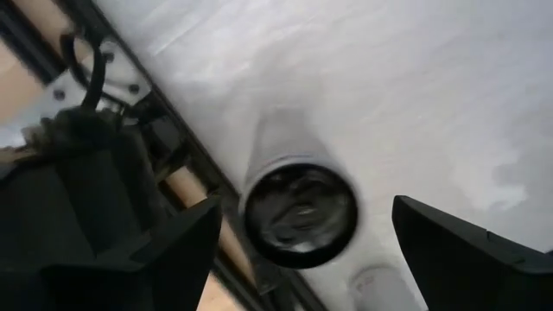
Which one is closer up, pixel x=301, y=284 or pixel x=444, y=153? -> pixel x=444, y=153
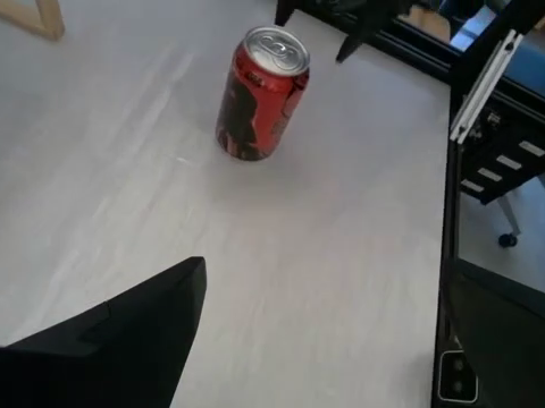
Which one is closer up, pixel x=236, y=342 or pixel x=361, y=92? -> pixel x=236, y=342
